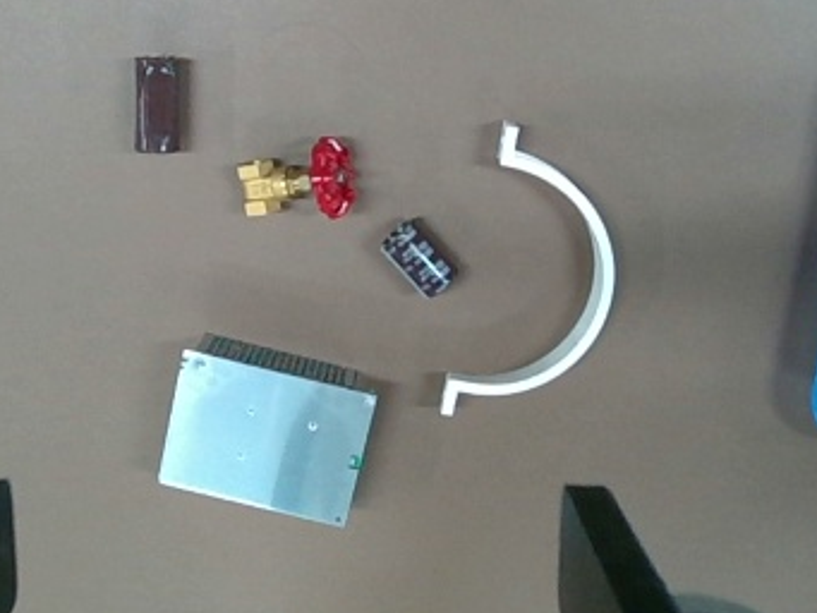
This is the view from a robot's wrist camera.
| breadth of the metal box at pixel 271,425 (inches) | 5 |
